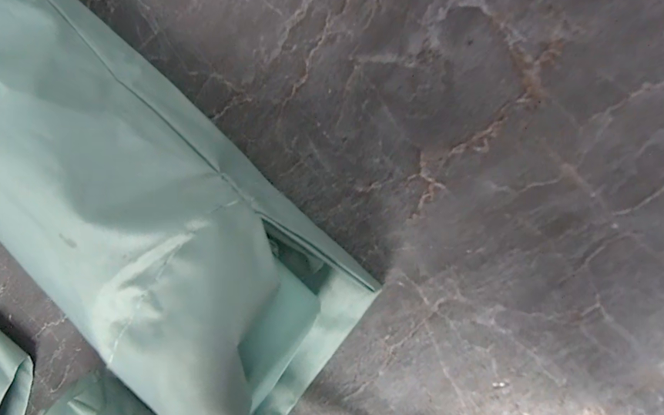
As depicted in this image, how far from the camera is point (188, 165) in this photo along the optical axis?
12.5 centimetres

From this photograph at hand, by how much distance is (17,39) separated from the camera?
13.2cm

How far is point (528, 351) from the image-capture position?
130mm

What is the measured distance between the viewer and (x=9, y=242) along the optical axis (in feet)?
0.459

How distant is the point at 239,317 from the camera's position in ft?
0.377

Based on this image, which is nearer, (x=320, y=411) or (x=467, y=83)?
(x=467, y=83)

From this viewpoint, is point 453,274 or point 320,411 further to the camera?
point 320,411

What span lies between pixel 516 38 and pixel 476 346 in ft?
0.233

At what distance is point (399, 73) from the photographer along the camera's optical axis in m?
0.131

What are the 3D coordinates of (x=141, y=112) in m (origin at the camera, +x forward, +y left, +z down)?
(0.130, 0.049, -0.023)

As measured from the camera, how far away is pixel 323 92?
0.140 meters

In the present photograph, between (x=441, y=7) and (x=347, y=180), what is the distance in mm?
46

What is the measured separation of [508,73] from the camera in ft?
0.399

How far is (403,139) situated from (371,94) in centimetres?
1.4

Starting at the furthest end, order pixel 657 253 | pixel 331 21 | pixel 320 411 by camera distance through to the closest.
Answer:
1. pixel 320 411
2. pixel 331 21
3. pixel 657 253

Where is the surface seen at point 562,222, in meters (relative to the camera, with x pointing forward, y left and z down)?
(0.122, -0.053, 0.003)

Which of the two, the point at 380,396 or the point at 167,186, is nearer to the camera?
the point at 167,186

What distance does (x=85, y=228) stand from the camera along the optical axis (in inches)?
4.72

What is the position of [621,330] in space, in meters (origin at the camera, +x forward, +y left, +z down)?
(0.121, -0.066, 0.026)

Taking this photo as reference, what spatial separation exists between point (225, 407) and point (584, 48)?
107 millimetres

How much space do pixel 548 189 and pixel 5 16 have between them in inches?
5.67

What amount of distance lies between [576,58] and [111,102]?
0.361 ft

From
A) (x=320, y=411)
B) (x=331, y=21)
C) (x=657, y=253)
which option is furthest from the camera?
(x=320, y=411)
